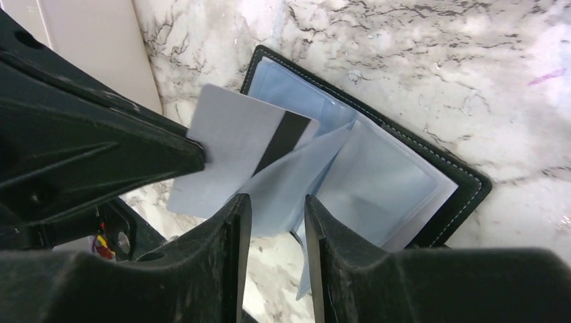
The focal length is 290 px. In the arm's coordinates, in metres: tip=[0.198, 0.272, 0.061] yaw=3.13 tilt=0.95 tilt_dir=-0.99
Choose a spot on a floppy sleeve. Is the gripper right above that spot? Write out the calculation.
Floppy sleeve: at (289, 182)
Where the gripper would land: (318, 186)
Error right in the picture ≈ -0.005 m
Error up in the picture ≈ 0.006 m
Picture right, in the arm's axes = (cos(yaw), sin(yaw)) = (cos(3.13), sin(3.13)) = (-1.000, 0.012)
Picture up, in the arm's axes = (-sin(yaw), cos(yaw)) = (-0.012, -1.000)
Move = error right × picture right + error up × picture up = -0.005 × (-1.000, 0.012) + 0.006 × (-0.012, -1.000) = (0.005, -0.006) m
New position = tip + move = (0.198, 0.272) + (0.005, -0.006) = (0.203, 0.266) m
Distance to move = √(0.005² + (-0.006)²) = 0.008 m
Lined up (within 0.02 m)? 0.008 < 0.02, so yes
